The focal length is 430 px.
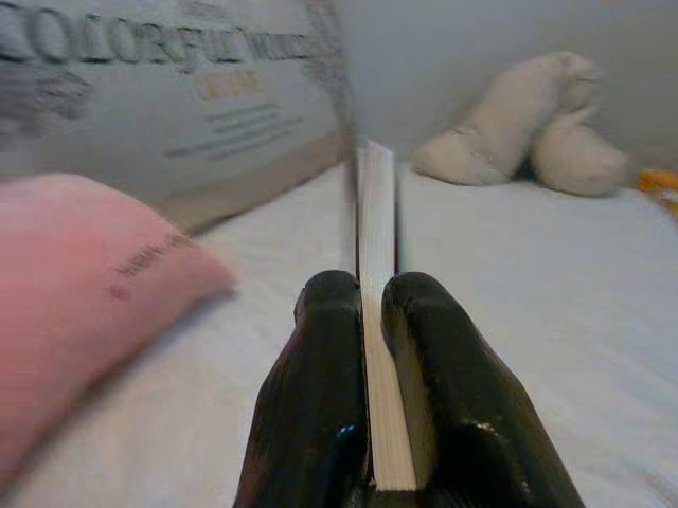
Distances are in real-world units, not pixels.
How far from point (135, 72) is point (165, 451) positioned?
1.663 feet

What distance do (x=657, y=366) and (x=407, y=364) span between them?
50.1 centimetres

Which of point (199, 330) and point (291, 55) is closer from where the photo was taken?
point (199, 330)

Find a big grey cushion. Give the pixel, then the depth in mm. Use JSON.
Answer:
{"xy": [159, 95], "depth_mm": 633}

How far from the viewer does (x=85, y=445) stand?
1.089 ft

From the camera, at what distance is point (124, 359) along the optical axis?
15.25 inches

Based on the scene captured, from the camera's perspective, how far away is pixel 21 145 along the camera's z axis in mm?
496

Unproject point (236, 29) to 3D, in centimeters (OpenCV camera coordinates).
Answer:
(-18.3, -40.2, 77.7)

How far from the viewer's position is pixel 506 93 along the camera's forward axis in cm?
99.1

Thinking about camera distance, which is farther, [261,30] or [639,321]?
[261,30]

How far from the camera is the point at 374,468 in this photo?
6.9cm

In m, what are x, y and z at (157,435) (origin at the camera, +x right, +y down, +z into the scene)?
(-0.143, 0.146, 0.342)

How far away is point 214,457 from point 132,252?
198 mm

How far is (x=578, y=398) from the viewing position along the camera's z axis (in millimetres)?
403

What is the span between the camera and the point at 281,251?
66.9 centimetres

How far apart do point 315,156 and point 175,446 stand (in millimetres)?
774

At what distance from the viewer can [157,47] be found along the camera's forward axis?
2.057 ft

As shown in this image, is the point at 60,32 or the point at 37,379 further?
the point at 60,32
